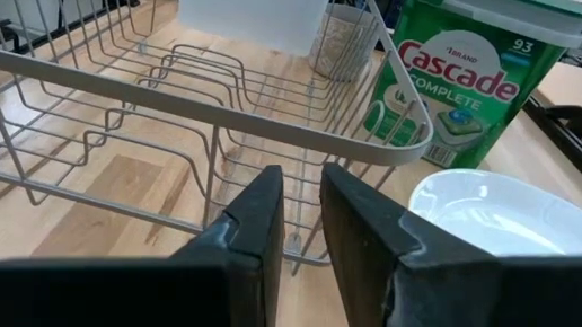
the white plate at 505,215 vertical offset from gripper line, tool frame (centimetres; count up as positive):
-13.6
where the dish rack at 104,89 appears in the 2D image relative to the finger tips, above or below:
above
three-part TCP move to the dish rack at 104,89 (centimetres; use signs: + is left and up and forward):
[8.3, 1.4, 6.1]
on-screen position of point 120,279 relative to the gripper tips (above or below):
below
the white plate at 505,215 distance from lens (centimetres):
32.9
